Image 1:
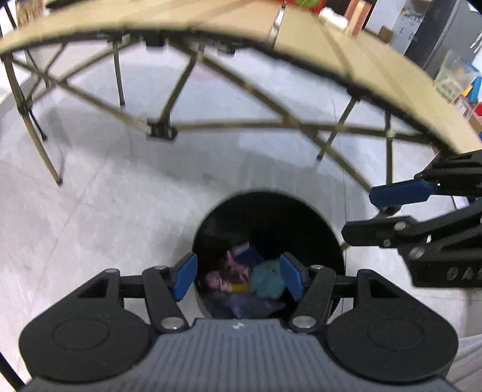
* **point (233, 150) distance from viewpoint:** 30 inches
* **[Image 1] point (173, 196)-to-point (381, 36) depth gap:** 68 inches
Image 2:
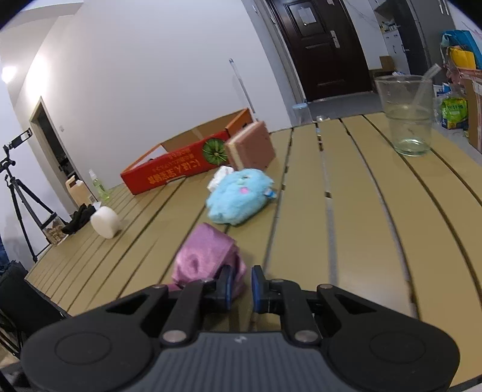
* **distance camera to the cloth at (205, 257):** 6 inches
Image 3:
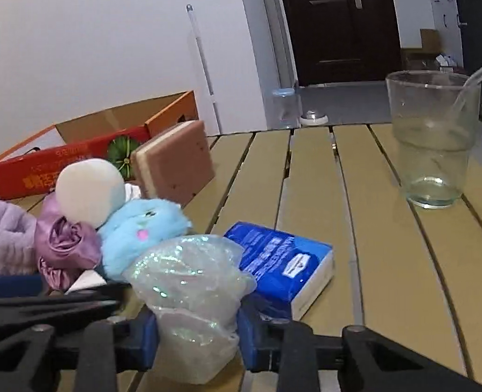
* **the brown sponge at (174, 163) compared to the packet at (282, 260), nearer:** The packet
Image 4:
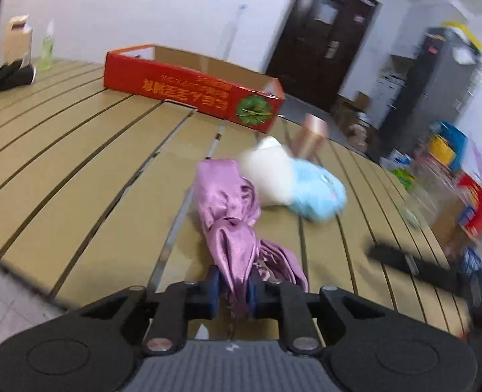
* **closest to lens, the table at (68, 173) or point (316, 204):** The table at (68, 173)
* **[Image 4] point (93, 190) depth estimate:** 8 inches
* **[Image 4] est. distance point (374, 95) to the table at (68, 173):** 161 inches
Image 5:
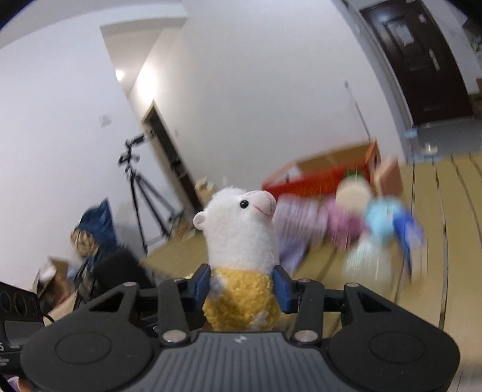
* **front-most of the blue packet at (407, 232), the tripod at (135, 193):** The blue packet
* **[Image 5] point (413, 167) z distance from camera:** 18 inches
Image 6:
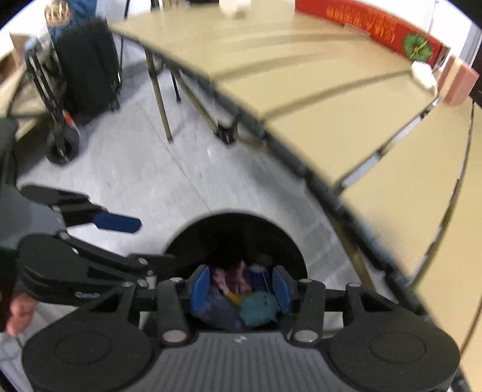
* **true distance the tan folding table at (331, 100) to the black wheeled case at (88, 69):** 43 inches
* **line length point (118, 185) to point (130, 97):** 25 inches
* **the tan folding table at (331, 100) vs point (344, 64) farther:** Point (344, 64)
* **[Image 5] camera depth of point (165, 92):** 111 inches
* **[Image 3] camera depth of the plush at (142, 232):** 10 inches
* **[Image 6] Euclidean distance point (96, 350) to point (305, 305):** 3 inches
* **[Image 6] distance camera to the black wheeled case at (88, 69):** 26 inches
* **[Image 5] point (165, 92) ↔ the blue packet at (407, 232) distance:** 137 inches
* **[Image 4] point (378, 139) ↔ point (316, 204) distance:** 107 inches
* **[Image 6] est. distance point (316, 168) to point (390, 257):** 2 inches
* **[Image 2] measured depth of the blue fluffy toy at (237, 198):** 10 inches
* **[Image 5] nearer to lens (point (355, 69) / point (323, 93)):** Point (355, 69)
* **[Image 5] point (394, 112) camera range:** 51 inches
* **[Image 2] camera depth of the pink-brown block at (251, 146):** 13 inches
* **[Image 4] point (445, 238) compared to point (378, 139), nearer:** Point (445, 238)
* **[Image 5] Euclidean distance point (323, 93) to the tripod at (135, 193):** 61 inches
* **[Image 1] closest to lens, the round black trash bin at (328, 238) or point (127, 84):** The round black trash bin at (328, 238)
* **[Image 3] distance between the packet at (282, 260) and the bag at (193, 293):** 4 inches
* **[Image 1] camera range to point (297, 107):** 39 inches
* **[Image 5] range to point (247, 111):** 82 inches
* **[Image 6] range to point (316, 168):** 4 inches
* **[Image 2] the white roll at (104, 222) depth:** 15 inches
